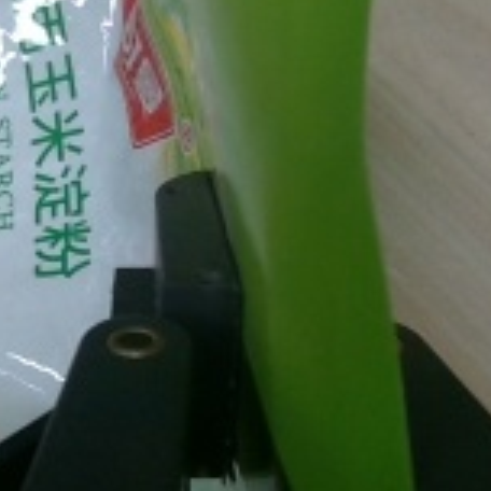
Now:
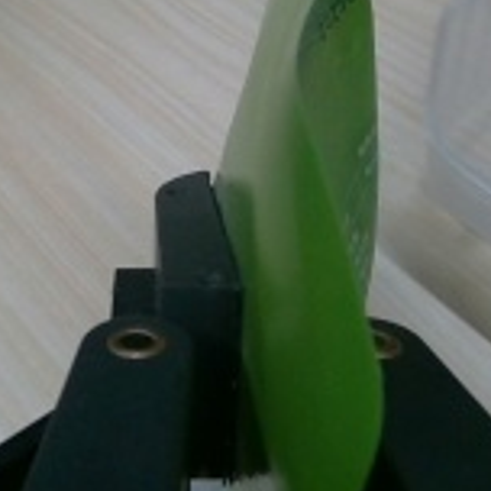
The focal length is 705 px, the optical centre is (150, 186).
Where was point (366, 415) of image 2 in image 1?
on the gripper
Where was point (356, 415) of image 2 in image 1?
on the gripper
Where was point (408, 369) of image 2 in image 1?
on the gripper
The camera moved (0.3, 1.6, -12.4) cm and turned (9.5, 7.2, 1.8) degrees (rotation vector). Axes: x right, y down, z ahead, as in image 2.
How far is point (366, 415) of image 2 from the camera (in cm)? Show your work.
Match in image 1: it moves with the camera, so can't triangulate
Estimated depth ≈ 5.9 cm
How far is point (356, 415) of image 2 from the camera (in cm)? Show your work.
Match in image 1: it moves with the camera, so can't triangulate
Estimated depth ≈ 6.0 cm
